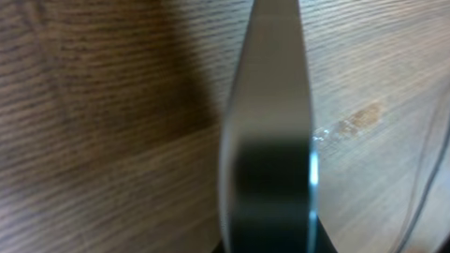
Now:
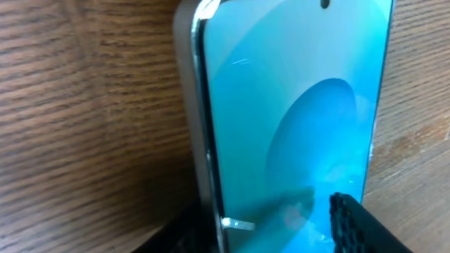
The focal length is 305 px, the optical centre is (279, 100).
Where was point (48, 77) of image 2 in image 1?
[13, 80]
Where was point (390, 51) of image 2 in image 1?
[320, 46]
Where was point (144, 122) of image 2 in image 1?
[104, 117]
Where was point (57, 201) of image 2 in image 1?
[25, 194]
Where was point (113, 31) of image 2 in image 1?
[72, 37]
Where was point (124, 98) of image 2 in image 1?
[85, 97]
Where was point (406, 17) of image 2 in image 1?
[330, 17]
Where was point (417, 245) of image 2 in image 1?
[365, 220]
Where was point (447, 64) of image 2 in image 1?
[371, 56]
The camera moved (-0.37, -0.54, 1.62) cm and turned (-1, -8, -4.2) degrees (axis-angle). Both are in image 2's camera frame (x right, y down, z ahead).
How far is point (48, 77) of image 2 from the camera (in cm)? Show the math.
In image 1: (13, 80)
Lens distortion: small
With the camera's turn undone = (13, 80) rotated by (1, 8, 4.2) degrees = (82, 61)
Parallax in x = 82 - 48 = 34 px
Pixels from centre = 82 - 279 = -197 px
Depth = (focal length · move right - pixels from centre · move ahead) / parallax = (305 · (-0.37) - (-197) · 1.62) / 34 = (-112.85 - (-319.14)) / 34 = 206.29 / 34 = 6.1 cm
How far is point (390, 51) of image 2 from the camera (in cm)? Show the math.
In image 1: (320, 46)
Lens distortion: small
With the camera's turn undone = (320, 46) rotated by (1, 8, 4.2) degrees = (369, 44)
Parallax in x = 369 - 390 = -21 px
Pixels from centre = 369 - 279 = 90 px
Depth = (focal length · move right - pixels from centre · move ahead) / parallax = (305 · (-0.37) - 90 · 1.62) / (-21) = (-112.85 - 145.8) / (-21) = -258.65 / (-21) = 12.3 cm
